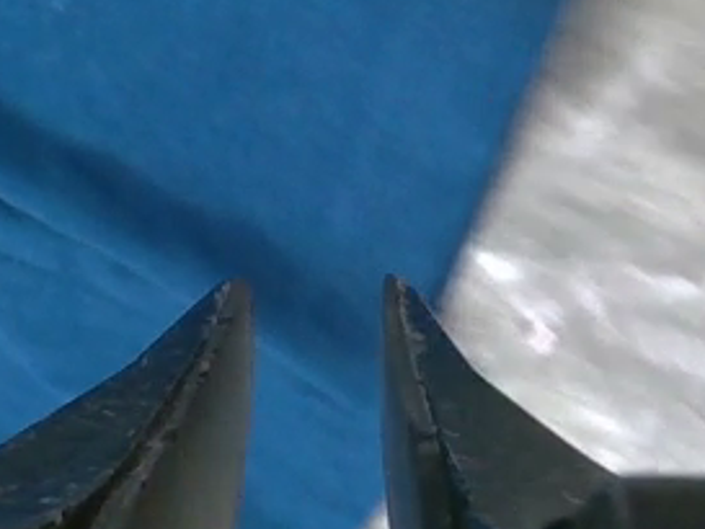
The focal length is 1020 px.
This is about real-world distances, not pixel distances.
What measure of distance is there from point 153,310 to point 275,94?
72 mm

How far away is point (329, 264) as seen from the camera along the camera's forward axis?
0.230 m

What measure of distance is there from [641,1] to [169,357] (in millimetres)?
115

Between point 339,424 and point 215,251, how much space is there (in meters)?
0.055

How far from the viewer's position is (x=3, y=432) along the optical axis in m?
0.295

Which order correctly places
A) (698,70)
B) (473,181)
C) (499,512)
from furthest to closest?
(473,181), (698,70), (499,512)

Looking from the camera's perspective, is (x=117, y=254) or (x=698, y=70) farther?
(x=117, y=254)

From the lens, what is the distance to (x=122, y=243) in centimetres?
24.2

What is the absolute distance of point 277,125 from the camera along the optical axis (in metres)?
0.213

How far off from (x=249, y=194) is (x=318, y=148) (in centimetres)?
2.1

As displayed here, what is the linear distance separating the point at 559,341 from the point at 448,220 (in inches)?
1.52

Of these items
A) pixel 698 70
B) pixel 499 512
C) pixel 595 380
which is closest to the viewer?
pixel 499 512

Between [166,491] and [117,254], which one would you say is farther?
[117,254]

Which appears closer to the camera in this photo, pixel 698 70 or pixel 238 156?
pixel 698 70

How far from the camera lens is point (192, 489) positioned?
0.102m

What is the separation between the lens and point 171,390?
0.102 m

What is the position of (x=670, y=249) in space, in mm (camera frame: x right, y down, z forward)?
(65, -3, 208)

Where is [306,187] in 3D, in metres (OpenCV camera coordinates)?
(-0.010, -0.017, 0.220)

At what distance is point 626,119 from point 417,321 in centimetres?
8.9

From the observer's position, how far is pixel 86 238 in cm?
24.5

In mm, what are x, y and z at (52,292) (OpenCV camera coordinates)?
(-76, 7, 259)

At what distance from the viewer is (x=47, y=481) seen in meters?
0.080

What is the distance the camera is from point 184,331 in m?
0.123
